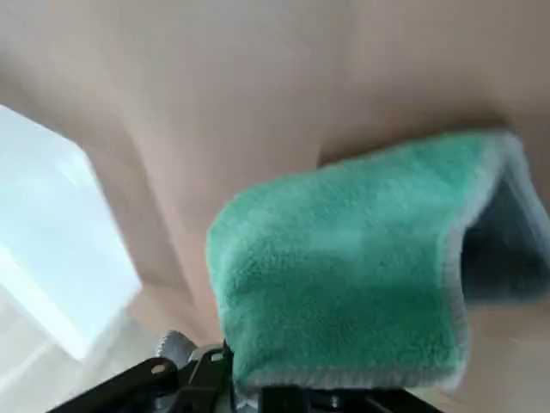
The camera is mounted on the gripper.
Along the viewing direction, how far away is the grey underside at pixel <505, 255>?
Answer: approximately 116 millimetres
What distance separates pixel <472, 260> from the grey underside at pixel <505, 255>?
Answer: approximately 11 millimetres
What is the Euclidean distance between pixel <266, 164> and pixel <396, 107>?
Answer: approximately 71 millimetres
Could you work out the distance between pixel <490, 157> and pixel <436, 350>?
Answer: approximately 55 millimetres
Quick one: pixel <490, 157> or pixel <472, 260>, which is farther out from the camera?
Answer: pixel <472, 260>
Please estimate how far pixel <357, 194> lies from pixel <50, 115>.
Answer: approximately 265 millimetres
